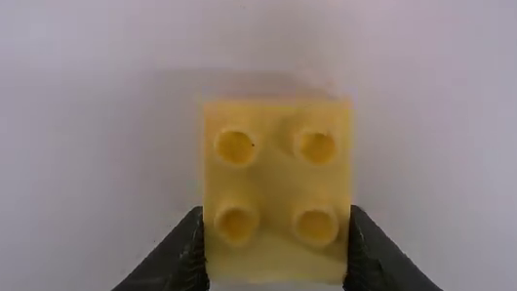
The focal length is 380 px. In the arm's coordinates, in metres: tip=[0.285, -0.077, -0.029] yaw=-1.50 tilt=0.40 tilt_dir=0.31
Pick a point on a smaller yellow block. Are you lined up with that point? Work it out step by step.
Smaller yellow block: pixel (276, 188)
Spot straight below the gripper: (274, 227)
Gap right in the picture ≈ 0.002 m
Gap up in the picture ≈ 0.015 m
Picture right, in the arm's axes = (cos(yaw), sin(yaw)) = (cos(-1.50), sin(-1.50)) = (0.071, -0.997)
Picture up, in the arm's axes = (-sin(yaw), cos(yaw)) = (0.997, 0.071)
Move = gap right · picture right + gap up · picture up = 0.002 · (0.071, -0.997) + 0.015 · (0.997, 0.071) = (0.015, -0.001) m
New position = tip + move = (0.285, -0.077) + (0.015, -0.001) = (0.300, -0.078) m
Distance to move = √(0.015² + (-0.001)²) = 0.015 m
Lined up (within 0.02 m)? 0.015 < 0.02, so yes
